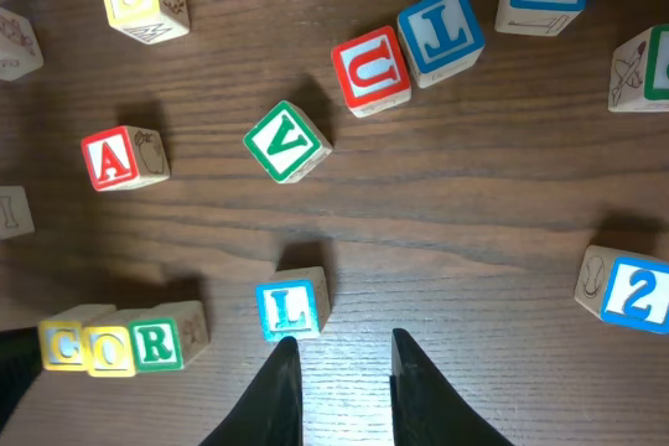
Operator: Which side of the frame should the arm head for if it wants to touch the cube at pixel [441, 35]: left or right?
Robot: Right
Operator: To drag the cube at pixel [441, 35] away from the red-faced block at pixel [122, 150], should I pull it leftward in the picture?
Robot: No
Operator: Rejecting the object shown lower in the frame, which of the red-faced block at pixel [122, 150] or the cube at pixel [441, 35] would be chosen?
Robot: The cube
